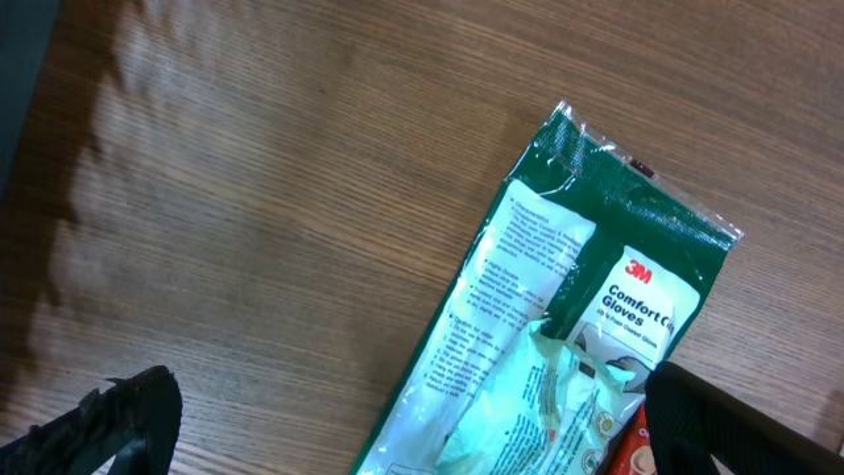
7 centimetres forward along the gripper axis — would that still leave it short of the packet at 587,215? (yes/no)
Yes.
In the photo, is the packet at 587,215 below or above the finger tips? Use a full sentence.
The packet at 587,215 appears above the finger tips in the photo.
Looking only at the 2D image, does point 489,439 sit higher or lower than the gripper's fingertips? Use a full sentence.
In the 2D image, point 489,439 appears lower than the gripper's fingertips.
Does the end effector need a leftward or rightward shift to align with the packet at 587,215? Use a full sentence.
Horizontally, the packet at 587,215 is offset from the gripper to the right.
